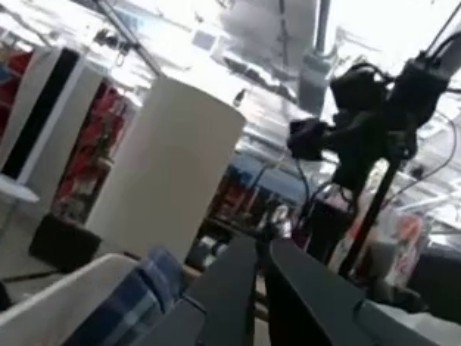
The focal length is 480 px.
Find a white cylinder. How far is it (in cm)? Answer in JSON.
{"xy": [177, 147], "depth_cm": 65.4}
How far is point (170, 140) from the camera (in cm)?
65.3
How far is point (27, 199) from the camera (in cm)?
294.5
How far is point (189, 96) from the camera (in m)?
0.655
